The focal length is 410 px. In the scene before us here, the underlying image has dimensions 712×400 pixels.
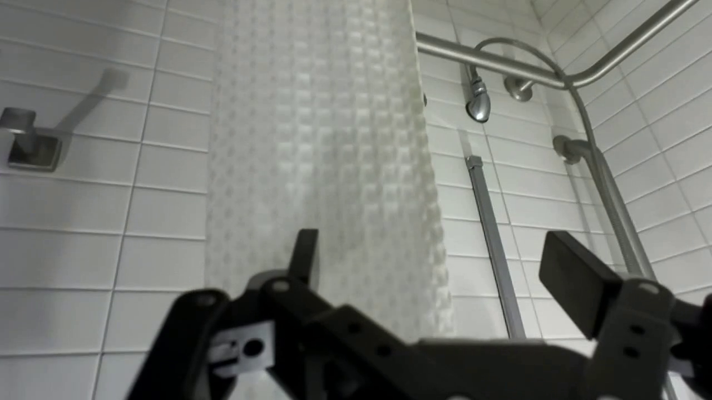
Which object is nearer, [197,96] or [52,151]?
[52,151]

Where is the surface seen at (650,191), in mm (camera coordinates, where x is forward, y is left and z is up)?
(949, -684, 19)

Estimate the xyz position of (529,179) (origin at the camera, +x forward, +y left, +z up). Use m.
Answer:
(0.919, -0.390, 0.046)

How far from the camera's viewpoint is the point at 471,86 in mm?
980

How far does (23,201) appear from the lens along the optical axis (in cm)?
52.2

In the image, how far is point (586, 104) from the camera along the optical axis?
112.3cm

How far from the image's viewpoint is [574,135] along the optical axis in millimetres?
1073

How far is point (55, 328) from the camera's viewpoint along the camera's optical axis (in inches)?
18.55

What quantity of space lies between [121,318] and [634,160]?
110.8cm

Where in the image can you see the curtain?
(329, 144)

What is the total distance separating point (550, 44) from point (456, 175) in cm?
71.4

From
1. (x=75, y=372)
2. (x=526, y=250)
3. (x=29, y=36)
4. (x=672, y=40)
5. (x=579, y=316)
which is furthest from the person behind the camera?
(x=672, y=40)

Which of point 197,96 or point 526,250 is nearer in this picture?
point 197,96

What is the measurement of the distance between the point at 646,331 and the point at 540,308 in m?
0.74

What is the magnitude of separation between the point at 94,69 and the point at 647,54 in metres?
1.18

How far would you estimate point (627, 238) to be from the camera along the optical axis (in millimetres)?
856

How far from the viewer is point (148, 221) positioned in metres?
0.57

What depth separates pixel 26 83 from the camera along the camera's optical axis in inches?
23.52
